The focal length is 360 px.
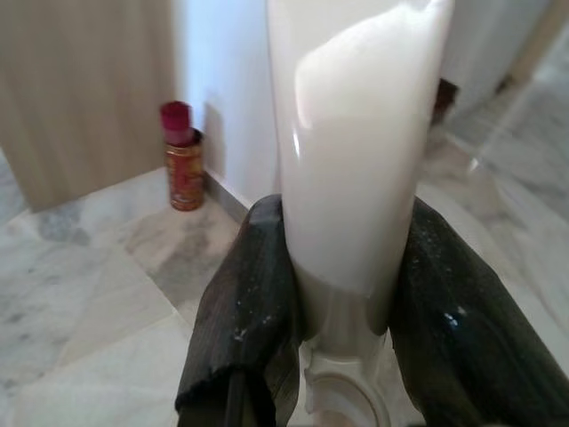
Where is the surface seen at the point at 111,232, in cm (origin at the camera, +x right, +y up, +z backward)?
(-47.1, -6.1, -97.4)

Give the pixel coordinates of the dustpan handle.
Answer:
(351, 151)

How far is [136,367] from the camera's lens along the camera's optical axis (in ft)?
2.538

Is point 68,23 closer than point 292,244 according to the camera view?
No

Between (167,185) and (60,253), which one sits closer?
(60,253)

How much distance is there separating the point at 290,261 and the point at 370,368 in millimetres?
31

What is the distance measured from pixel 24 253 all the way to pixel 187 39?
0.666 meters

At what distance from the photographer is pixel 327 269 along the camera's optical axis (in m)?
0.060

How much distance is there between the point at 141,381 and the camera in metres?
0.762

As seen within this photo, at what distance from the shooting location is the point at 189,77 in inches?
37.59

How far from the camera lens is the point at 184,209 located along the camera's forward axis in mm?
1063

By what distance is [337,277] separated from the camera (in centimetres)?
6.1

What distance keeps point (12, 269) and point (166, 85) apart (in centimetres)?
60.8

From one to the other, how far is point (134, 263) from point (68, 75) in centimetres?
47.5

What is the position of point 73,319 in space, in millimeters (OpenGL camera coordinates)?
(-481, -248, -813)

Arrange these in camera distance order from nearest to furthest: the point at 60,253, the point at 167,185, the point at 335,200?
the point at 335,200, the point at 60,253, the point at 167,185

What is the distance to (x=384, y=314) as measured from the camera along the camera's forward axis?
0.223ft

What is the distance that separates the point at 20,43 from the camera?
2.523 feet
